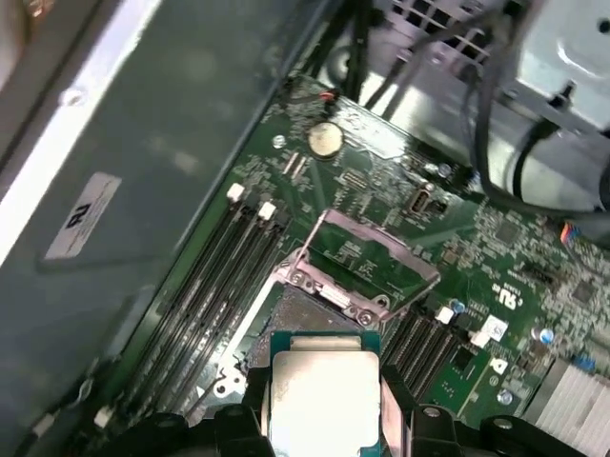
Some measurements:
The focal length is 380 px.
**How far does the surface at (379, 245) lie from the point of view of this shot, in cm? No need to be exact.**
23

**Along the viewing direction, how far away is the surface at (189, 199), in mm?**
199

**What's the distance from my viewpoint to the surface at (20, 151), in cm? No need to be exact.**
8

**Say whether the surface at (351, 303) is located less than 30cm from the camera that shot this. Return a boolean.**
true

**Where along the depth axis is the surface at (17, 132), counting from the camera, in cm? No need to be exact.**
8

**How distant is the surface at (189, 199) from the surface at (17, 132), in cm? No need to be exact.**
12

